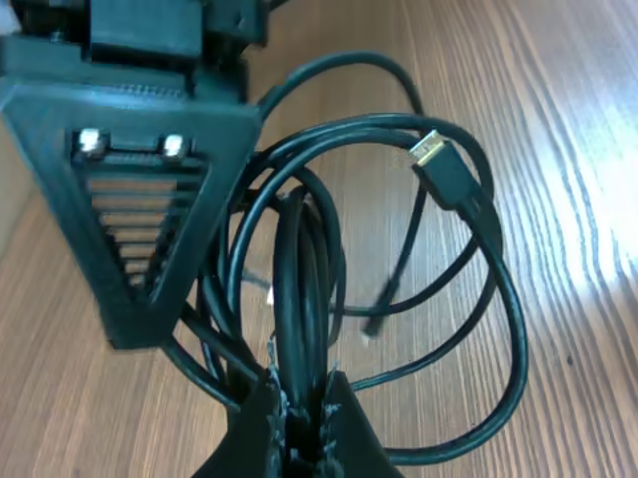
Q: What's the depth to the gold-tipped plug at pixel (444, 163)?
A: I'd say 13.8 cm.
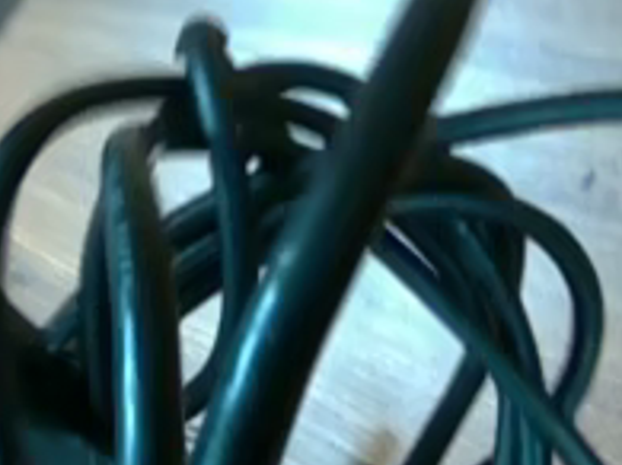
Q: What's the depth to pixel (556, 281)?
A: I'd say 36.4 cm.
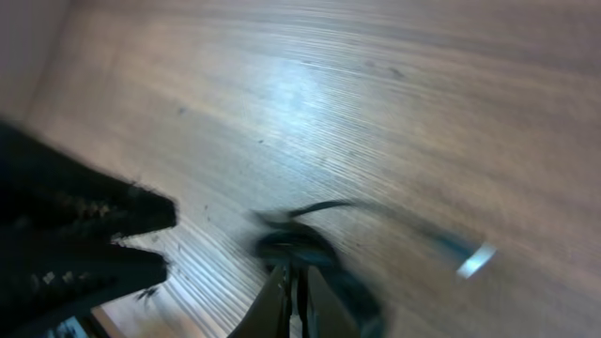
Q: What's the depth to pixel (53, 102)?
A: I'd say 63.2 cm.
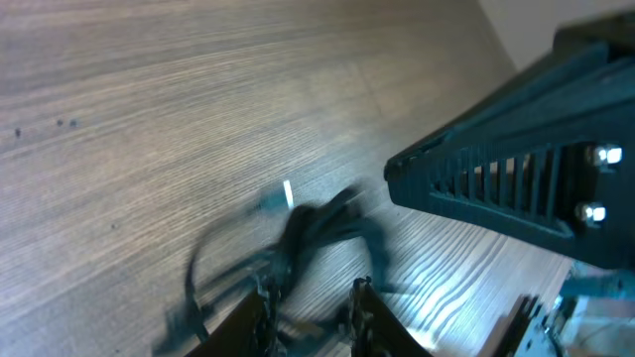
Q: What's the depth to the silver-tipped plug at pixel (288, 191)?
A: I'd say 34.3 cm.
